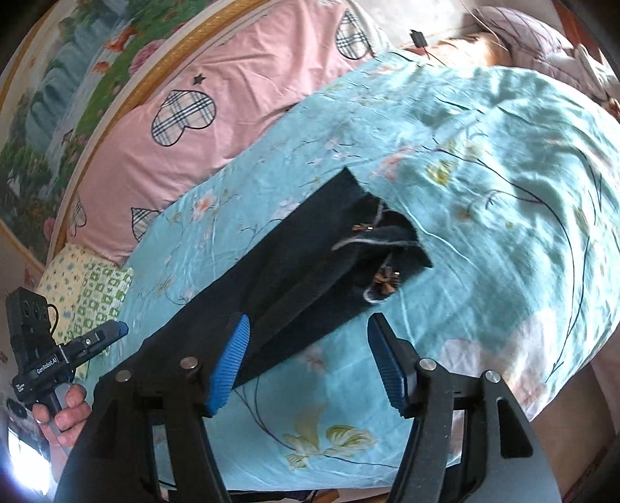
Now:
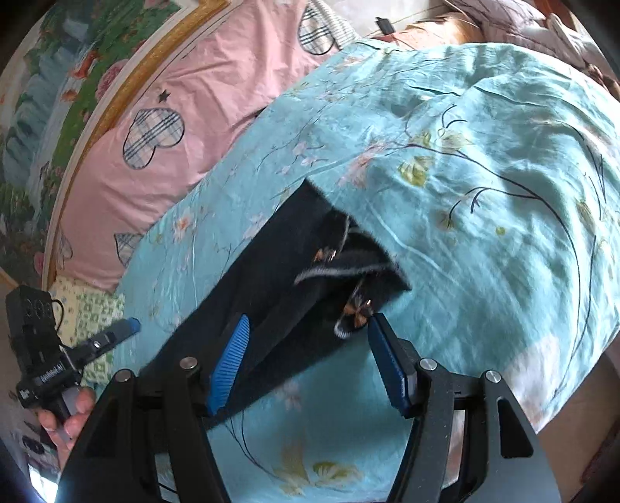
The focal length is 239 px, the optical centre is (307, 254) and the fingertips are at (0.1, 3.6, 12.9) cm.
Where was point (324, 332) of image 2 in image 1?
[353, 297]
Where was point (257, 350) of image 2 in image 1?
[279, 318]
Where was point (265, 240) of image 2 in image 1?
[297, 220]
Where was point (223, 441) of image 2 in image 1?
[233, 407]
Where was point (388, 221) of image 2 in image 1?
[414, 211]
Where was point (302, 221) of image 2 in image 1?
[337, 204]
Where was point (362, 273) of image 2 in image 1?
[394, 246]
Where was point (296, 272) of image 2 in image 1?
[333, 242]
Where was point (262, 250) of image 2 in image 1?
[293, 228]
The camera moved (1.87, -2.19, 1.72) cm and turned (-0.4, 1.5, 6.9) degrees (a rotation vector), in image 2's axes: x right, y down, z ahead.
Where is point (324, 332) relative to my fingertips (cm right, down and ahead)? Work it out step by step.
Same point in image 1: (353, 297)
Lens distortion: small
Without the rotation = (353, 297) rotated by (0.4, -1.5, -6.9) degrees = (351, 290)
Parallax in y = 290 − 332 = -42 px
Pixels from centre = 290 − 254 = 36 px
Depth = (focal length × move down − pixels from centre × move ahead) ÷ parallax = (239 × (-2.19) − 36 × 1.72) ÷ (-42) = (-523.41 − 61.92) ÷ (-42) = -585.33 ÷ (-42) = 13.9 cm
Right of the camera ≈ 1.0 cm
Down from the camera ≈ 4.7 cm
From the fingertips = (right, down, depth) − fingertips = (1.0, 4.7, 13.9) − (0.1, 3.6, 12.9) = (0.9, 1.1, 1.0) cm
Between the fingers? maybe
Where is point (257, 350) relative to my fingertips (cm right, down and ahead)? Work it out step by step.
Same point in image 1: (279, 318)
Lens distortion: too large to triangulate
Depth ≈ 14.5 cm
Right of the camera ≈ -3.3 cm
Down from the camera ≈ 6.2 cm
From the fingertips = (right, down, depth) − fingertips = (-3.3, 6.2, 14.5) − (0.1, 3.6, 12.9) = (-3.4, 2.6, 1.6) cm
Between the fingers? no
